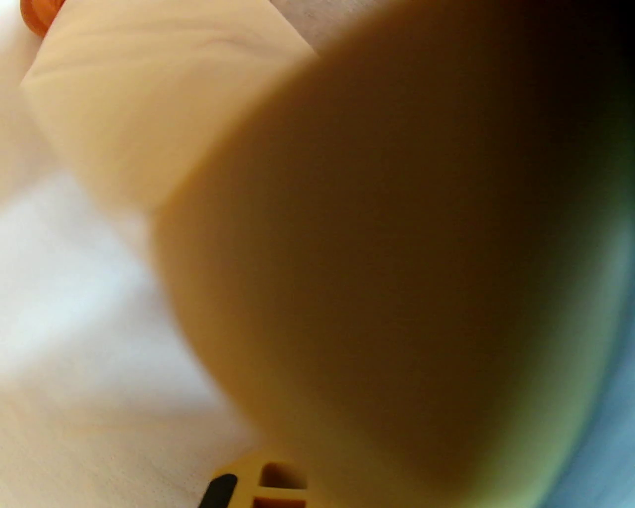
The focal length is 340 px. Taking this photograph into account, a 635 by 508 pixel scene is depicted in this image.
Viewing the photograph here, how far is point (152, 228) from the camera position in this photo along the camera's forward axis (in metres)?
0.067

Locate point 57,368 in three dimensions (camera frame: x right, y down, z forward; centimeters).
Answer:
(-6.0, 2.4, 5.4)

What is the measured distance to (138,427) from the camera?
6.3cm

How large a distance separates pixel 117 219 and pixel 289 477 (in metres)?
0.070

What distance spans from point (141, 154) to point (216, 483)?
75 millimetres

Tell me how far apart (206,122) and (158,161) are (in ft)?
0.050

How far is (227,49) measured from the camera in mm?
72

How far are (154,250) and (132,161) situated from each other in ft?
0.070

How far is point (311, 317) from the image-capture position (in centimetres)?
8.0

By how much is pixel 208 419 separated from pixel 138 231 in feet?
0.157

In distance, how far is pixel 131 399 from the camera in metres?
0.064

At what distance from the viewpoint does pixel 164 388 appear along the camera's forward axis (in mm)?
69

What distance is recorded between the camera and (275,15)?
0.254 ft

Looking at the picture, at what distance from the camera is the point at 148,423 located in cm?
6.5

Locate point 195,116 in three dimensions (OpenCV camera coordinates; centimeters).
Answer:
(-3.0, -3.6, 7.0)

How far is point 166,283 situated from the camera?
0.070 m

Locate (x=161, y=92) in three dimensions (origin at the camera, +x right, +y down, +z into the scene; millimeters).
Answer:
(-39, -42, 65)

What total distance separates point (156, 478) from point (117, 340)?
3.8 centimetres
